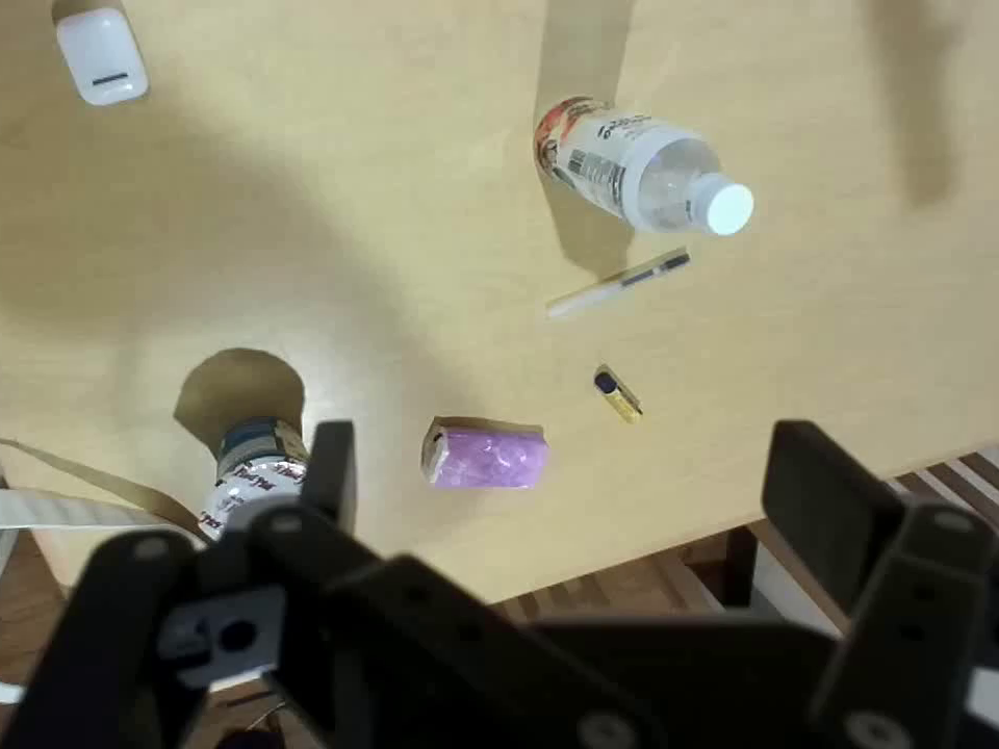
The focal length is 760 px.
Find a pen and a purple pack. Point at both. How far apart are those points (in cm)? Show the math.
Pen: pixel (619, 283), depth ≈ 68.3 cm
Purple pack: pixel (490, 459), depth ≈ 70.6 cm
Offset across the image ≈ 19.6 cm
Depth offset = 70.6 - 68.3 = 2.3 cm
Distance = sqrt(offset across the image^2 + depth offset^2) = sqrt(19.6^2 + 2.3^2) = 19.7 cm
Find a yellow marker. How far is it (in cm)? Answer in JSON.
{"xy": [619, 395], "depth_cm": 73.7}
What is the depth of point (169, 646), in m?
0.100
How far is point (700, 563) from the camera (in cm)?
215.9
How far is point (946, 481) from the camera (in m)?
1.062
